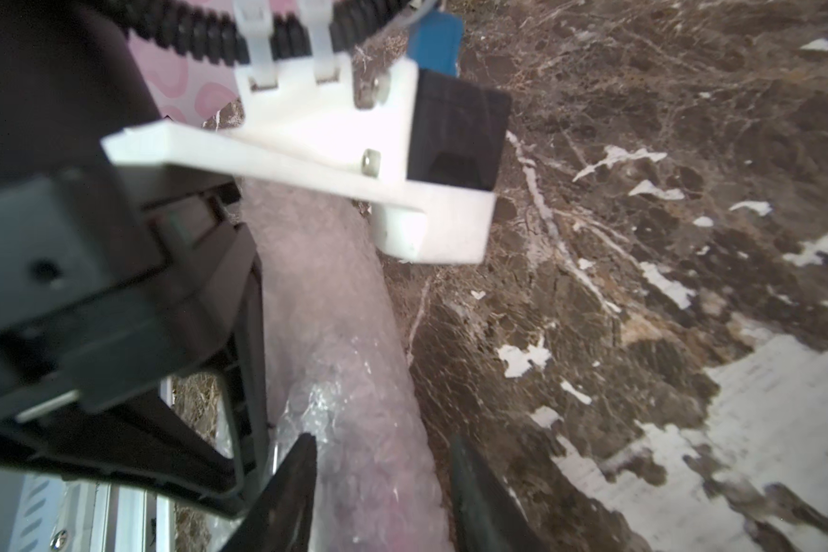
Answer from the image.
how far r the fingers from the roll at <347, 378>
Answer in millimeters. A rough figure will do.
27

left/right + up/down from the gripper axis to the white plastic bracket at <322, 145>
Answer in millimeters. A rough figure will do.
left 16, then up 78

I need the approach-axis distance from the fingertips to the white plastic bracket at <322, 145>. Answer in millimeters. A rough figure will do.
25

